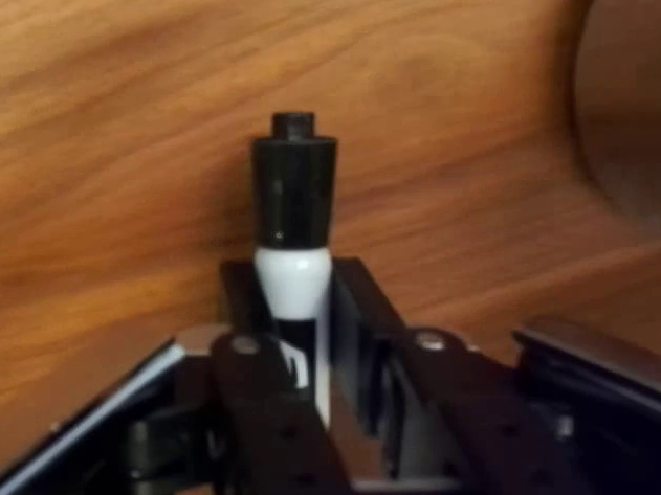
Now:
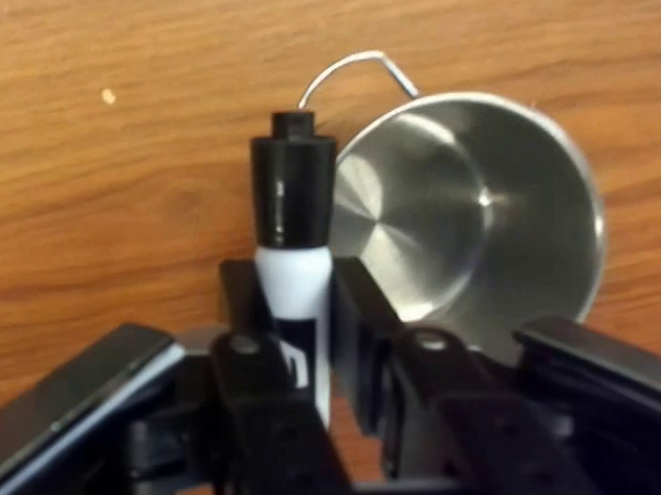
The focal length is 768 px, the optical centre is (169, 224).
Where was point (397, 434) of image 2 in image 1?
on the gripper
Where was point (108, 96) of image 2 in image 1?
out of view
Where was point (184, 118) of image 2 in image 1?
out of view
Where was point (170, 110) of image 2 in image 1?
out of view
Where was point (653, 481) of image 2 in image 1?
on the gripper
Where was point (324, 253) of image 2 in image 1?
on the gripper
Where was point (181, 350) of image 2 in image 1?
on the gripper
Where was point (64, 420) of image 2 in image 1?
on the gripper
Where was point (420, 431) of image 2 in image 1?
on the gripper
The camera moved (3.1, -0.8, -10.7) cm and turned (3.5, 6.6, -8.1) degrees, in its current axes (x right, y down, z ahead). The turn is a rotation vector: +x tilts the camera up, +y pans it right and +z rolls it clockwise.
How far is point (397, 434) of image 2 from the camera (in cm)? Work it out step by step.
Same point in image 1: it moves with the camera, so can't triangulate
Depth ≈ 12.6 cm
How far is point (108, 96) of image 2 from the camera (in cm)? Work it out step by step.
Same point in image 1: out of view, so can't triangulate
Depth ≈ 28.3 cm
